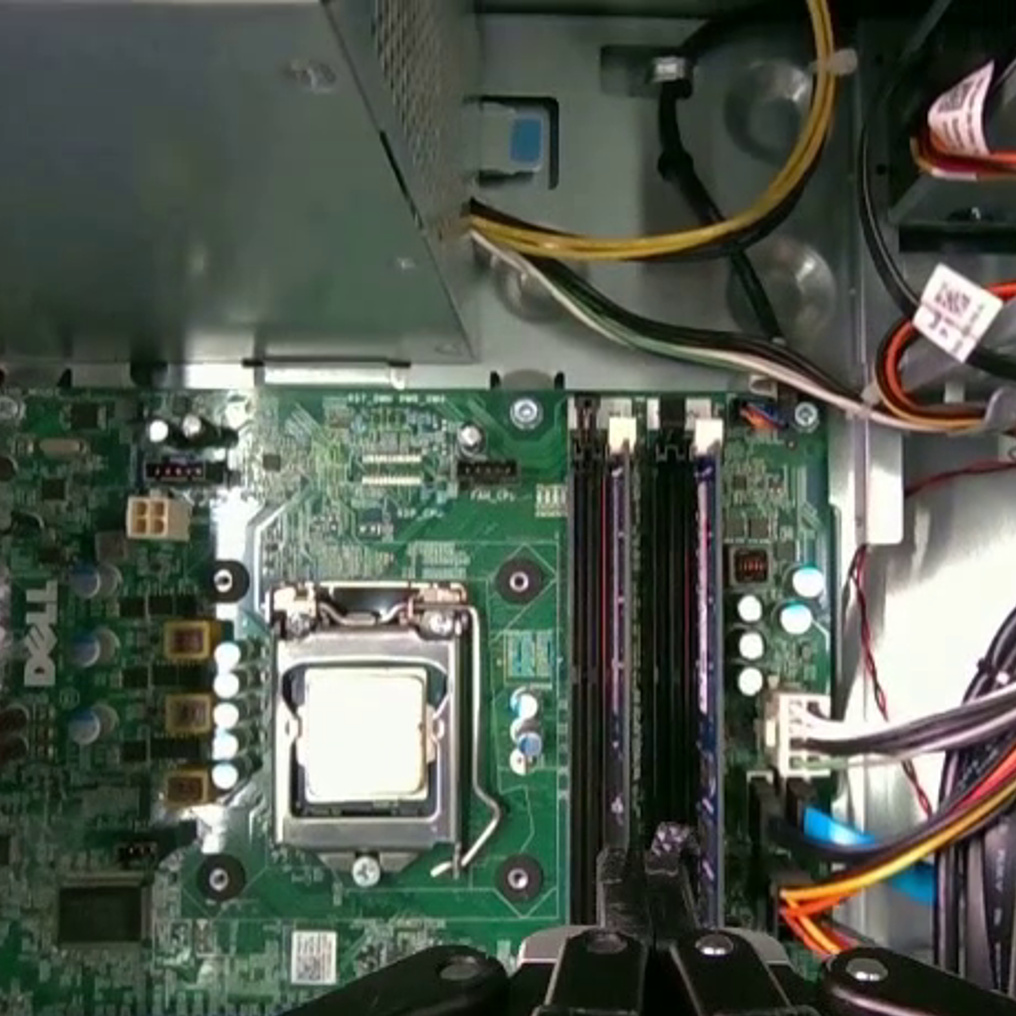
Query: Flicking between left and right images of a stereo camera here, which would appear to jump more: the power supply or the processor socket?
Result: The power supply.
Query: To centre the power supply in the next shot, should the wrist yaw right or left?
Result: Left.
